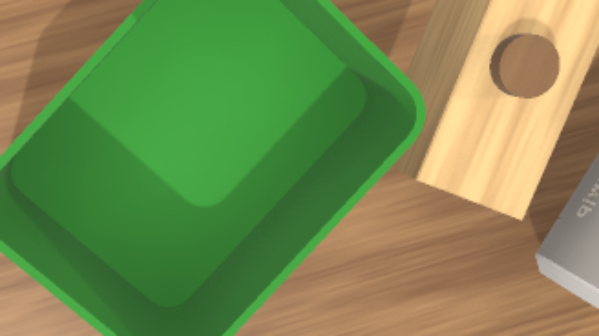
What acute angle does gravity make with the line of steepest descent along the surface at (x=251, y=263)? 0 deg
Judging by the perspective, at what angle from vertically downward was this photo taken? 15 deg
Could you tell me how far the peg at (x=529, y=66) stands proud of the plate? 0.6 centimetres
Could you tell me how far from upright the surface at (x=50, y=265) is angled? 0 deg
